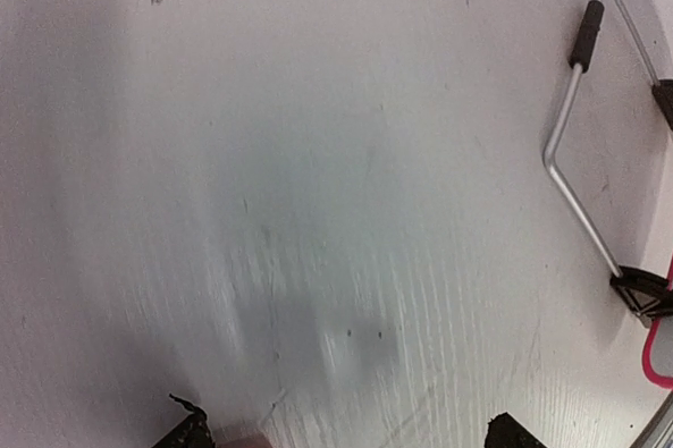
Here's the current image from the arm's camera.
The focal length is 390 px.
lateral offset of the black handle from the gripper fingers (centimeters)? Just the number. Use signs: + is right.
=> +12
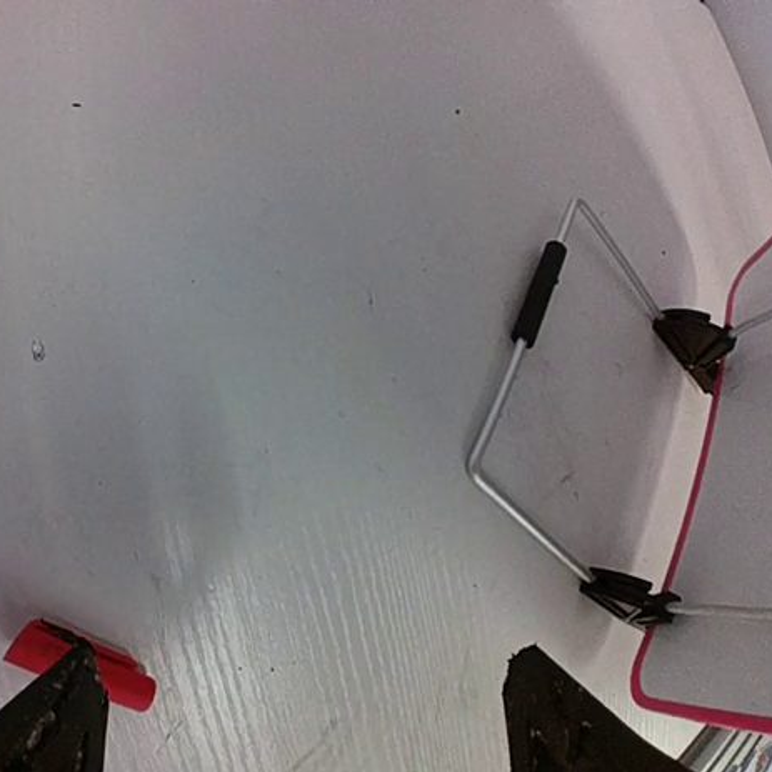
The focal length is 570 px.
lateral offset of the black handle near [537, 295] from the gripper fingers (centimeters)? Just the number. Count right as positive.
=> +9
